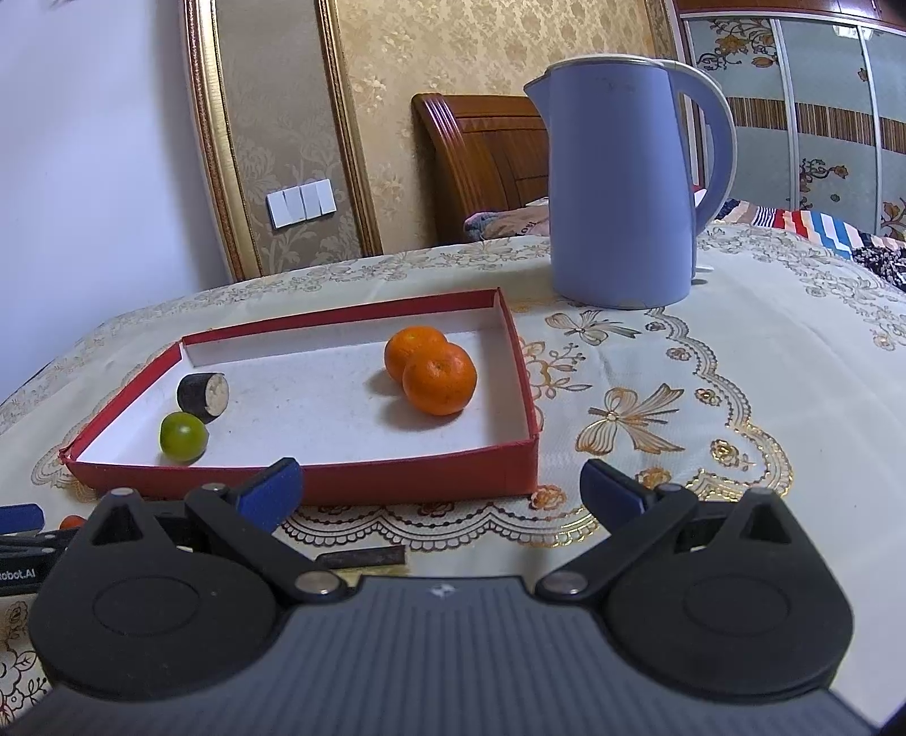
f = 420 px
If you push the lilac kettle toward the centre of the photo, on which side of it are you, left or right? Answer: right
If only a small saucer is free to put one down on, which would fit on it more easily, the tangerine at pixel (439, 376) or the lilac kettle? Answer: the tangerine
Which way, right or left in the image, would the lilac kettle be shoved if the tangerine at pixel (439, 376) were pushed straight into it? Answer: right
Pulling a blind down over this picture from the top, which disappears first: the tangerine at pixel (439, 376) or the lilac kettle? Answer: the lilac kettle
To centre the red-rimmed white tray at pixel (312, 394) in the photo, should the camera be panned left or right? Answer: left
